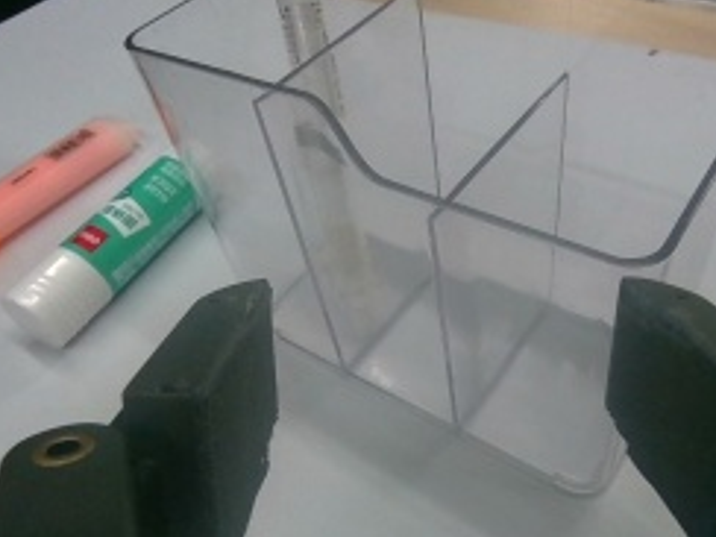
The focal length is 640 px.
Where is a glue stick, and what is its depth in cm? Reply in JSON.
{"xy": [124, 236], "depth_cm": 23.2}
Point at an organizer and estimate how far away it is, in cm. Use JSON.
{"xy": [470, 139], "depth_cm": 18.3}
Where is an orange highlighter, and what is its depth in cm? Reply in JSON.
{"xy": [4, 206], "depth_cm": 26.5}
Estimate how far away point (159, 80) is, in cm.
14.5
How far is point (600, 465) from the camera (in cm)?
15.7
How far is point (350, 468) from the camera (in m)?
0.183
